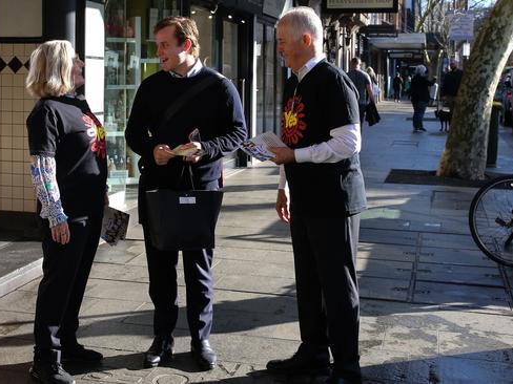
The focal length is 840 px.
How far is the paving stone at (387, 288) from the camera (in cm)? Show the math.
Edge pixels: (359, 286), (409, 290)
Actual span: about 38.0 cm
Span in the image = sqrt((409 - 359)^2 + (290 - 286)^2) = 50 px
Distance = focal length * actual span / span in the image = 840 * 38.0 / 50 = 638.4 cm
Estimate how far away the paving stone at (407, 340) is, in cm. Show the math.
Edge pixels: (384, 338), (437, 344)
Actual span: about 33.5 cm
Span in the image = sqrt((437 - 384)^2 + (344 - 338)^2) = 53 px
Distance = focal length * actual span / span in the image = 840 * 33.5 / 53 = 530.9 cm
